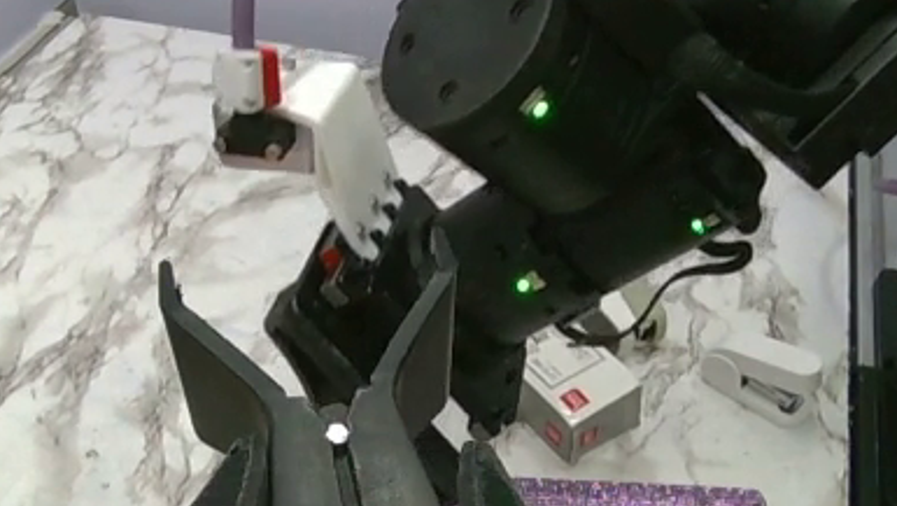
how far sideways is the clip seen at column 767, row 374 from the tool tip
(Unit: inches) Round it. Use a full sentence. The lateral shift required before the jaws line up with the clip seen at column 767, row 374 is 8 inches to the right.
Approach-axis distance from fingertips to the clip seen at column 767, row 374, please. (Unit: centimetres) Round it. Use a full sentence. The clip seen at column 767, row 374 lies ahead of the gripper tips, along the gripper axis, by 24 centimetres.
